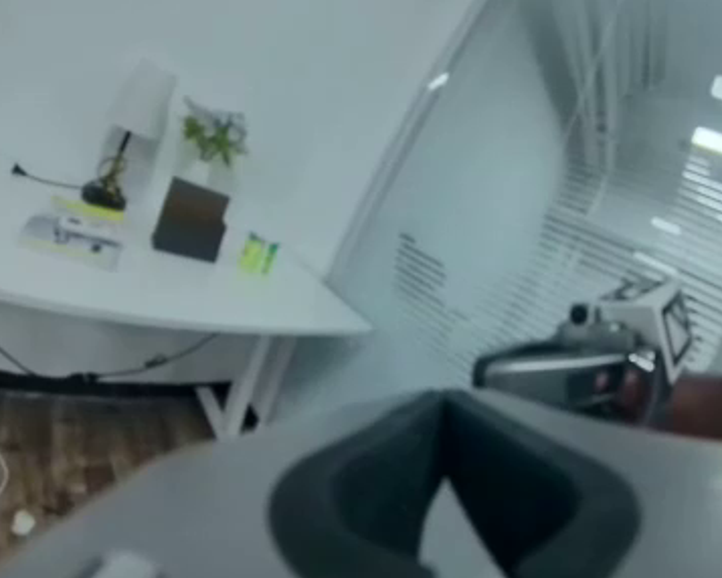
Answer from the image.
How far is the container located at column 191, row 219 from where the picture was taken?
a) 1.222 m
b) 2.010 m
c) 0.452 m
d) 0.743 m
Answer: d
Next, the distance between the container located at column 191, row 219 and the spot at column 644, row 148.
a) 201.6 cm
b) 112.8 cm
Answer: b
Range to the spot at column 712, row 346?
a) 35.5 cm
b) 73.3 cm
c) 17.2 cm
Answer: a
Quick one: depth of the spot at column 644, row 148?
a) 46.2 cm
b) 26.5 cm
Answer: a
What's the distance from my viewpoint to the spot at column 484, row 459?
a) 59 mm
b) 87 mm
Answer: b
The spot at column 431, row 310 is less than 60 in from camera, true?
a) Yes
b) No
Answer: a
